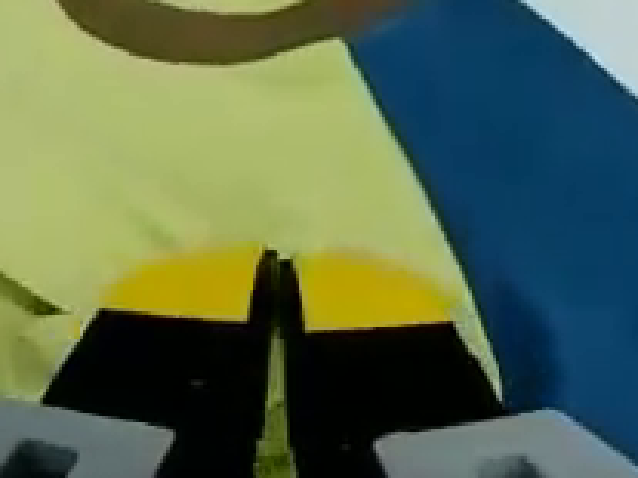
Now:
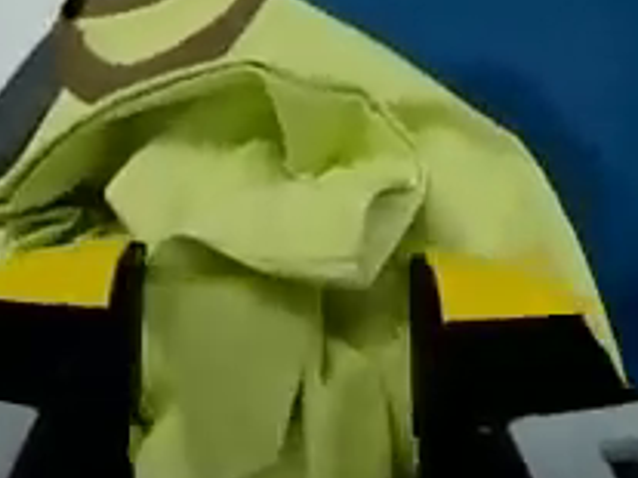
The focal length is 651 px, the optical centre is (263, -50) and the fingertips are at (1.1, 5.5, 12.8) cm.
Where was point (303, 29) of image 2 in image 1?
[343, 101]
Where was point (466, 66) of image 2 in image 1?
[480, 249]
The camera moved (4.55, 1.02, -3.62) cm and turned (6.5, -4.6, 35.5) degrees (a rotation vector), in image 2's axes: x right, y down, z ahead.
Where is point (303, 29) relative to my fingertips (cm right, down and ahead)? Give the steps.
Match in image 1: (343, 101)
Lens distortion: small
Without the rotation = (343, 101) rotated by (-6.5, 4.6, -35.5) degrees = (496, 85)
Parallax in x = 496 - 303 = 193 px
Pixels from centre = 496 - 263 = 233 px
Depth = (focal length * move right - pixels from centre * move ahead) / parallax = (651 * 4.55 - 233 * (-3.62)) / 193 = (2962.05 - (-843.46)) / 193 = 3805.51 / 193 = 19.7 cm
Right of the camera = (x - centre x) * depth / focal length = (303 - 263) * 19.7 / 651 = 1.2 cm
Down from the camera = (y - centre y) * depth / focal length = (29 - (-50)) * 19.7 / 651 = 2.4 cm
From the fingertips = (right, down, depth) - fingertips = (1.2, 2.4, 19.7) - (1.1, 5.5, 12.8) = (0.1, -3.1, 6.9) cm
Would closing now pinch that exact spot? no
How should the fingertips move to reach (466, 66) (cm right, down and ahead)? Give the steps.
Match in image 1: (480, 249)
Lens distortion: too large to triangulate
Depth ≈ 15.3 cm
Right of the camera ≈ 5.0 cm
Down from the camera ≈ 2.8 cm
From the fingertips = (right, down, depth) - fingertips = (5.0, 2.8, 15.3) - (1.1, 5.5, 12.8) = (3.9, -2.7, 2.5) cm
Would closing now pinch that exact spot? no
